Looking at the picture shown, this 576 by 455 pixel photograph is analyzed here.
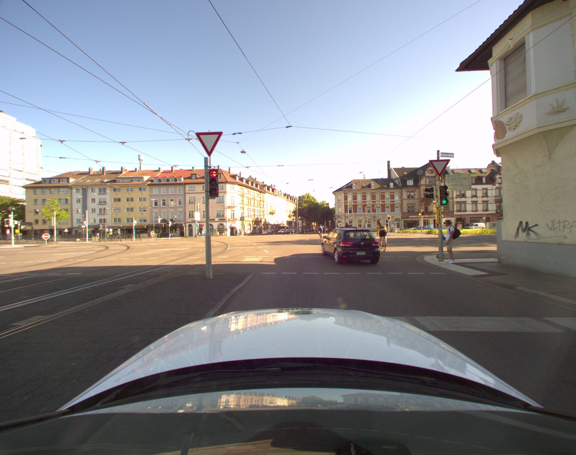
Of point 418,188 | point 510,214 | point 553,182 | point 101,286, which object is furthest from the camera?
point 418,188

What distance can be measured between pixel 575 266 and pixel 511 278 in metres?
1.53

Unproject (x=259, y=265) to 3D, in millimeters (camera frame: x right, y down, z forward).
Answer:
(-1242, 1495, 8245)

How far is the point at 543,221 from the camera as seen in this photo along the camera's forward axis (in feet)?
20.7

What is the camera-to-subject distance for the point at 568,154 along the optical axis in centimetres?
568

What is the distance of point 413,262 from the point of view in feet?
28.9

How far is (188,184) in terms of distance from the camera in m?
58.3

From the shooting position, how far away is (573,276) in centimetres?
557

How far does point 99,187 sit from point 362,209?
7141 cm

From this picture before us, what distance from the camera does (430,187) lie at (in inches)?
364

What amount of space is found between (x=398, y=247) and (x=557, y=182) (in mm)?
8930

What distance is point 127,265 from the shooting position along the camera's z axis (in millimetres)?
8870

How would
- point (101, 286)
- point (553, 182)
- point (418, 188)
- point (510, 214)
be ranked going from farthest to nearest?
point (418, 188), point (510, 214), point (553, 182), point (101, 286)

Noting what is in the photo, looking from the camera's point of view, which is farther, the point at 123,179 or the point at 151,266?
the point at 123,179

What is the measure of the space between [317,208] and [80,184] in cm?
6679

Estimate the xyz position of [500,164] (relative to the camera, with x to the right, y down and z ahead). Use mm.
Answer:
(7206, -2120, 7451)

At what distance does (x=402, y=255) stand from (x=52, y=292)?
41.4 feet

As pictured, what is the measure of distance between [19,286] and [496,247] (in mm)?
14747

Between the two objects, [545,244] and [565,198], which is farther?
[545,244]

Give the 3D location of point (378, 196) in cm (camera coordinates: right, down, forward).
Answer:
(2317, -798, 5758)

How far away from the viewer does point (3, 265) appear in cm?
1004

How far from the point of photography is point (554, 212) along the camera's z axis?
6053 mm

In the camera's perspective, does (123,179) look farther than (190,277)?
Yes
